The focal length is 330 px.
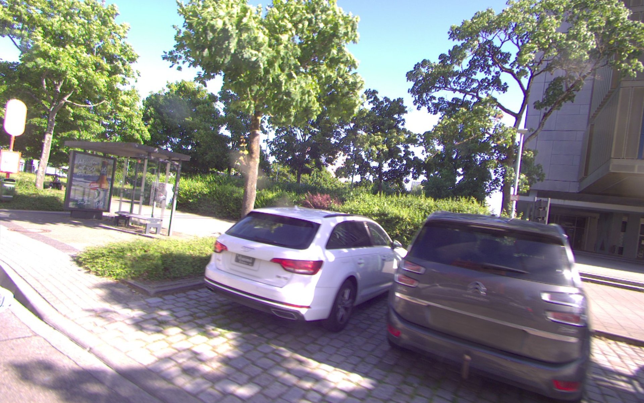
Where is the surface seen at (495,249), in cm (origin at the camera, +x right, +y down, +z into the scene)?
(170, 37, 325)

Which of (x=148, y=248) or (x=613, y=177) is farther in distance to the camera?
(x=613, y=177)

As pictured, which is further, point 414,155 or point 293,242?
point 414,155

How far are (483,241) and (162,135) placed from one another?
29.6 metres

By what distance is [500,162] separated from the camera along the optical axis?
55.4 ft

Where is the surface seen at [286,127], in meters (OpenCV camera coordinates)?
(-1.13, -2.42, 10.08)

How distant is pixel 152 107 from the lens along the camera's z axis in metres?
28.7

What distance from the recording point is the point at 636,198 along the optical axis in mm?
22915

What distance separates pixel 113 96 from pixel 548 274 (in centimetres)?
1643

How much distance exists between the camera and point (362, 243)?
4641mm

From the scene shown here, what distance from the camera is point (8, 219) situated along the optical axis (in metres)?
9.04

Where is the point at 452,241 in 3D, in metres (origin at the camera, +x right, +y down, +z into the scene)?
(1.21, 0.28, 3.12)

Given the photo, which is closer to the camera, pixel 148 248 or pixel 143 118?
pixel 148 248

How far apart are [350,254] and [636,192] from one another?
25.3m

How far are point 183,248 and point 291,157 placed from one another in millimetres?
15958

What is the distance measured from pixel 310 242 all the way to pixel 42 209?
1237 centimetres

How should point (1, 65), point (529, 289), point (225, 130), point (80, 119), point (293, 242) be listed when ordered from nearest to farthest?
point (529, 289) < point (293, 242) < point (1, 65) < point (80, 119) < point (225, 130)

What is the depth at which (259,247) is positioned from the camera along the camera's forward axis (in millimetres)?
3751

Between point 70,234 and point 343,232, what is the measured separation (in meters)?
7.11

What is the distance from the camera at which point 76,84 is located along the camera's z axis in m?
12.0

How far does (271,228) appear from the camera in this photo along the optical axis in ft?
15.2

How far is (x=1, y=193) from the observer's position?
36.2ft

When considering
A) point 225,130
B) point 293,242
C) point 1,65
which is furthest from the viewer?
point 225,130
